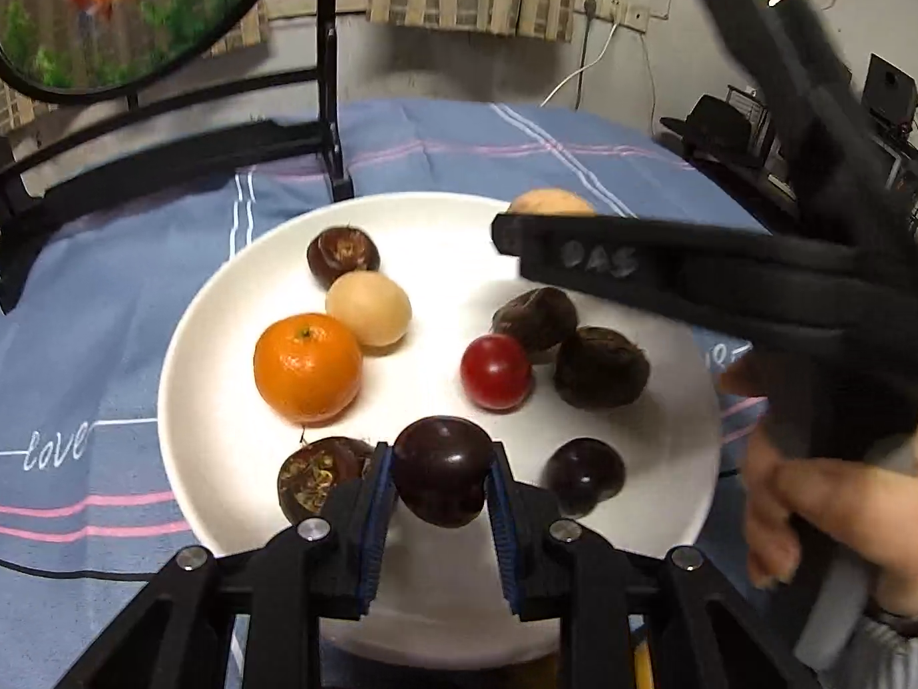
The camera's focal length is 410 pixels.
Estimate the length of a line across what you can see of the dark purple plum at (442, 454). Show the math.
Physical size ≈ 3.1 cm
Endpoints: (429, 523), (450, 416)
Size in the image = √((450 − 429)² + (523 − 416)²) = 109 px
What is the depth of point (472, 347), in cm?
17.4
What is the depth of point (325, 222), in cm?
23.2
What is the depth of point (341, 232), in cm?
22.3
